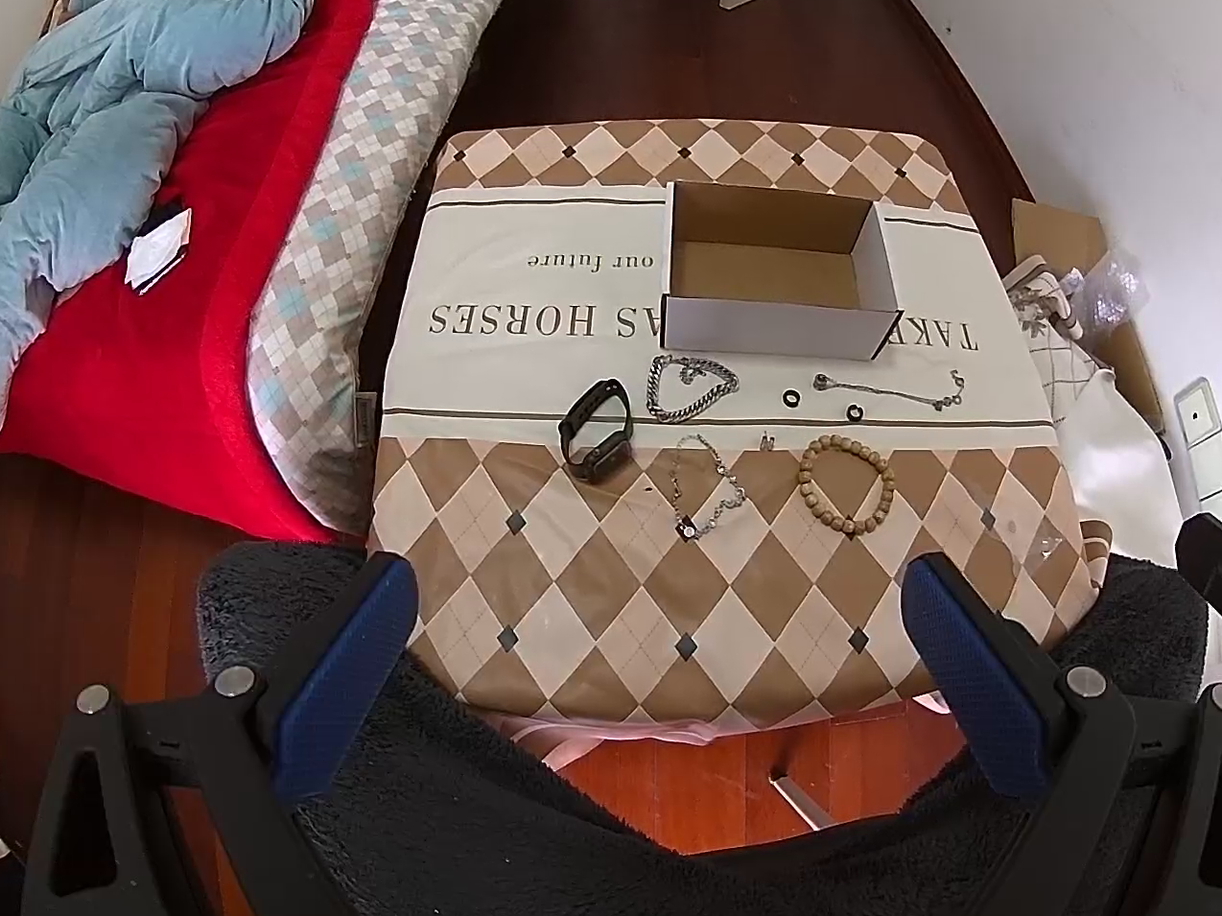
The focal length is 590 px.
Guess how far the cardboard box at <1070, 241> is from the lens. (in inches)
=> around 33 in
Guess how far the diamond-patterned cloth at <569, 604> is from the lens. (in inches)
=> around 15 in
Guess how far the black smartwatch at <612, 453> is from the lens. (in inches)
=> around 16 in
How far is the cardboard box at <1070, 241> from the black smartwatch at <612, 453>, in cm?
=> around 93 cm
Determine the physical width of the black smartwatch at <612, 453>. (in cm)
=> around 5 cm
